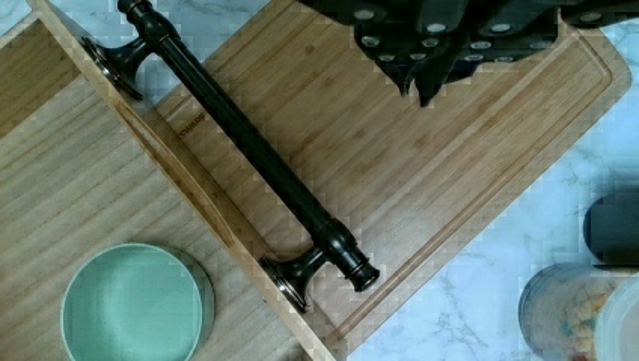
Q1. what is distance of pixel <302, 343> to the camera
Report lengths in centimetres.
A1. around 31.6 centimetres

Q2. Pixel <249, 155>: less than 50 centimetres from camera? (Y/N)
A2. Y

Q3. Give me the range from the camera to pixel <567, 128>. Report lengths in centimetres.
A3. around 43.4 centimetres

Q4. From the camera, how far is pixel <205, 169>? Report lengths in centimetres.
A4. around 43.7 centimetres

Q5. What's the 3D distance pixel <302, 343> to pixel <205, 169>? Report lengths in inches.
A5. around 7.7 inches

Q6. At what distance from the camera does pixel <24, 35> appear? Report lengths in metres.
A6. around 0.360 metres

